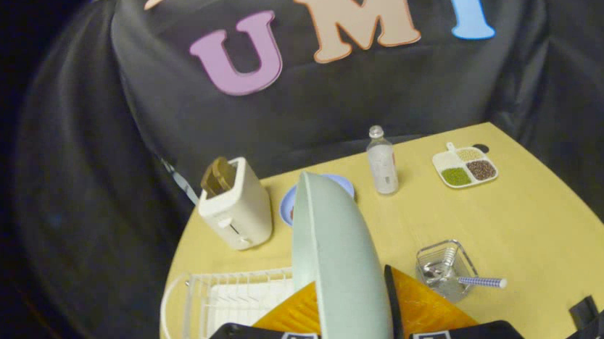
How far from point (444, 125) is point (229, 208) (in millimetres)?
786

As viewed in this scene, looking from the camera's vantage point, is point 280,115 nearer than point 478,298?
No

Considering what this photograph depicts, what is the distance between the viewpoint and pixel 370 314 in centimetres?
6.6

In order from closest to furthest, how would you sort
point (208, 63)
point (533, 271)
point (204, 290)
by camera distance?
1. point (533, 271)
2. point (204, 290)
3. point (208, 63)

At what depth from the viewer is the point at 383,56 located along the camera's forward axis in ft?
2.14

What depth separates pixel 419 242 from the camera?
406 millimetres

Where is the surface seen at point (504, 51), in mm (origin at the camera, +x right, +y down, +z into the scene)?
(652, -512, 500)

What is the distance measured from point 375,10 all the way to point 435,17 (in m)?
0.20

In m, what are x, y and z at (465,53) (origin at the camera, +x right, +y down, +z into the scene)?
(0.513, -0.478, 0.572)

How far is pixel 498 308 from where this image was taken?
0.727 feet

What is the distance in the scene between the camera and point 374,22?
0.58 meters

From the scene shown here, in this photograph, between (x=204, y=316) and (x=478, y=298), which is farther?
(x=204, y=316)

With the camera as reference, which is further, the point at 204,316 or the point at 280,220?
the point at 280,220

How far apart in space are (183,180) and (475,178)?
1.13 meters

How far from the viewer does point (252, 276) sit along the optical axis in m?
0.47

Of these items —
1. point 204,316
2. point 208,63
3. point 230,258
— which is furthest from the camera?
point 208,63

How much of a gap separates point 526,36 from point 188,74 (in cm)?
126.0

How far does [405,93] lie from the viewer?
72.1 cm

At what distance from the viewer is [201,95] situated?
789mm

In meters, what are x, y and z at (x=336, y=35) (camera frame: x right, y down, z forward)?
(0.070, -0.480, 0.625)

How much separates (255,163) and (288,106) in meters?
0.32

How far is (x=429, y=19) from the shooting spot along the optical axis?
1.754 ft

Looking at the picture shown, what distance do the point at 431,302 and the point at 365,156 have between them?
2.202ft
